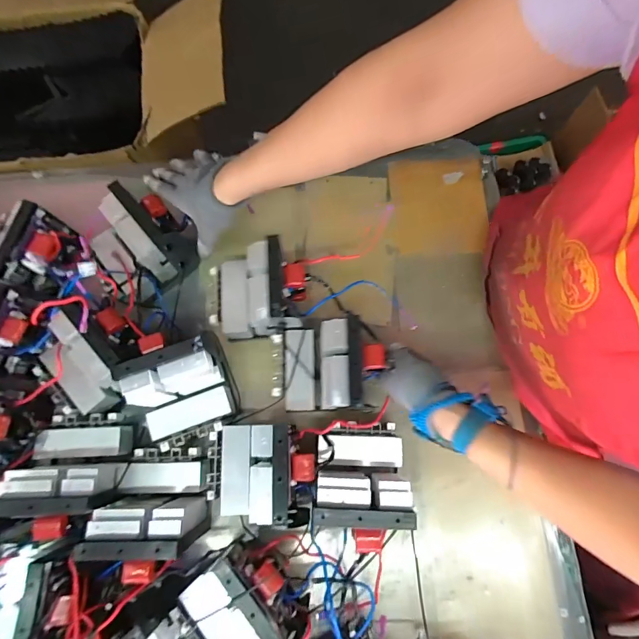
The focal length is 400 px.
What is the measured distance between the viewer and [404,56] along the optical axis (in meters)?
0.30

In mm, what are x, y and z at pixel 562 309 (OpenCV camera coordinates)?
(170, -7, 277)

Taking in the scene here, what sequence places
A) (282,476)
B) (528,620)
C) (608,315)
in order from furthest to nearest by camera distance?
(528,620) > (282,476) > (608,315)

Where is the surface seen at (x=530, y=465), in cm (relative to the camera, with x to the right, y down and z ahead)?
(18.6, 12.9, 34.8)

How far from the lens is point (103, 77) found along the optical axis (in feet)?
3.16

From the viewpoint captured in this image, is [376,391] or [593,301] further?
[376,391]

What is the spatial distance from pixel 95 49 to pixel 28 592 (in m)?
1.26

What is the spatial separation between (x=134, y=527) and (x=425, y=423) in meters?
0.32

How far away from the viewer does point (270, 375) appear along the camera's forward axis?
56.8 centimetres

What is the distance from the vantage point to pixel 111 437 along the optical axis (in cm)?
48.4

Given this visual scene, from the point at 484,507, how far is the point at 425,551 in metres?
0.10

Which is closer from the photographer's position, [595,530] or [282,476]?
[595,530]

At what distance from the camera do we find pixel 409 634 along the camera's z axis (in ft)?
1.53

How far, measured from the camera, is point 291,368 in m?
0.50

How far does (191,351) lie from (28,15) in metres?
1.16

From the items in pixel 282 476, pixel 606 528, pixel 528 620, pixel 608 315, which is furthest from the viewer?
pixel 528 620

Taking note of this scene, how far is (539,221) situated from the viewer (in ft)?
1.05

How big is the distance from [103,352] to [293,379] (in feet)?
0.72

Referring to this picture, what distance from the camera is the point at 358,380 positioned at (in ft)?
1.43

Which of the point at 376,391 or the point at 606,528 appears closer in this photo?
the point at 606,528

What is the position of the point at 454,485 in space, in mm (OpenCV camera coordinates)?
(178, 219, 521)

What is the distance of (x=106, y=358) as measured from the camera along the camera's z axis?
0.45 metres

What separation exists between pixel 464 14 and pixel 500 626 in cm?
62.3
